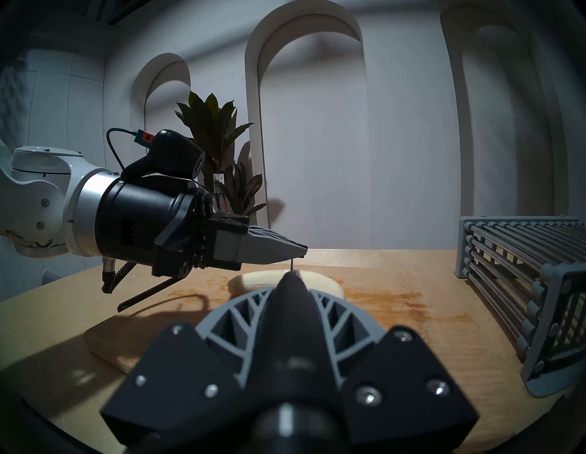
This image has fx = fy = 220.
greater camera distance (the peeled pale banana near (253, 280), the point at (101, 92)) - The point at (101, 92).
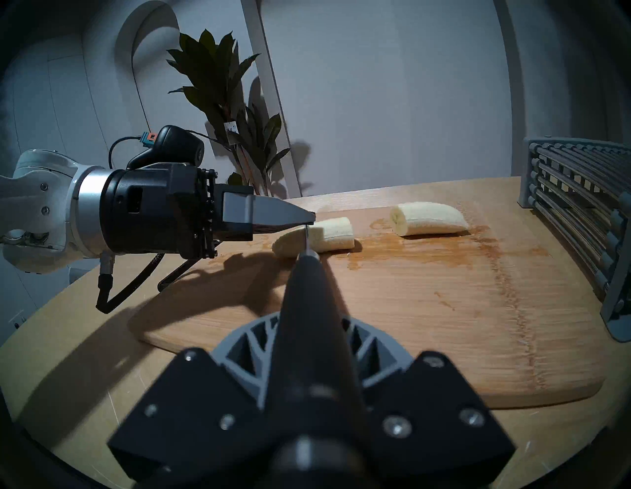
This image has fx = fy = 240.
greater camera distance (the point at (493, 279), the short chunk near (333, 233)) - The short chunk near (333, 233).
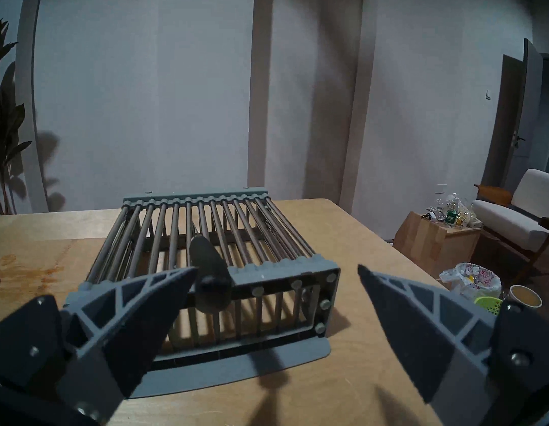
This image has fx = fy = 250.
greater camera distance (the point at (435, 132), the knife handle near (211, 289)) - The point at (435, 132).
